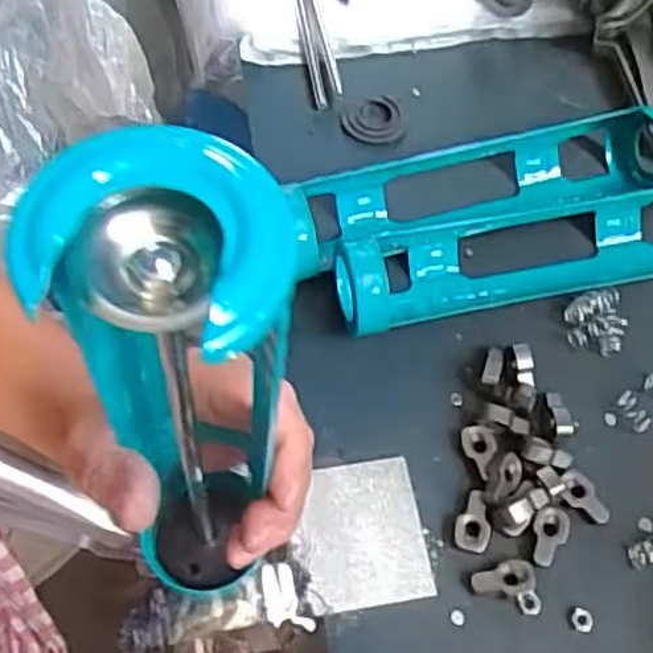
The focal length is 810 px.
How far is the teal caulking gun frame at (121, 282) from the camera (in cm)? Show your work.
Edges: (162, 126), (162, 509)
Actual size ≈ 12.4 cm
Size in the image = 509 - 126 = 383 px
Depth = focal length × actual size / size in the image = 810 × 12.4 / 383 = 26.2 cm
